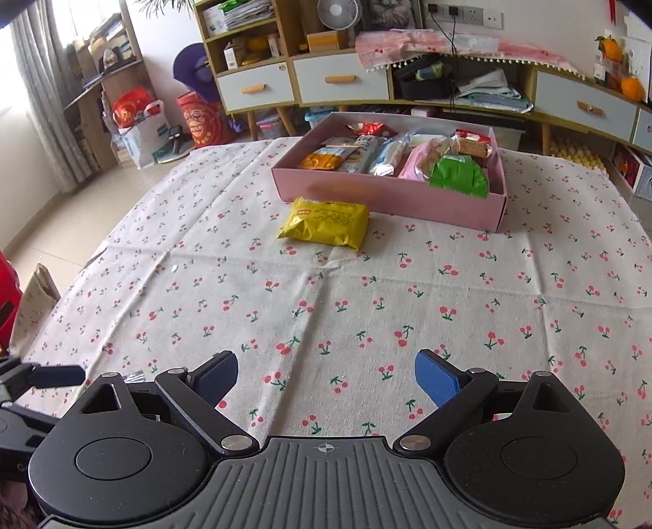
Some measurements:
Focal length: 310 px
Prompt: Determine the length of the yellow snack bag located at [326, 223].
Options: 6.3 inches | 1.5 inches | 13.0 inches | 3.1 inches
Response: 3.1 inches

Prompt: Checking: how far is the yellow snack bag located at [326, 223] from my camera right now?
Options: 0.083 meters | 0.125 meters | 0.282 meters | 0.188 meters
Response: 0.282 meters

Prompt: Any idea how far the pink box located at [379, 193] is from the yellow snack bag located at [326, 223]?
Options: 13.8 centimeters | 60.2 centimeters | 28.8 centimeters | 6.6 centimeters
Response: 6.6 centimeters

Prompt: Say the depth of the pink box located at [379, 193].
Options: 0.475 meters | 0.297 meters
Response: 0.297 meters

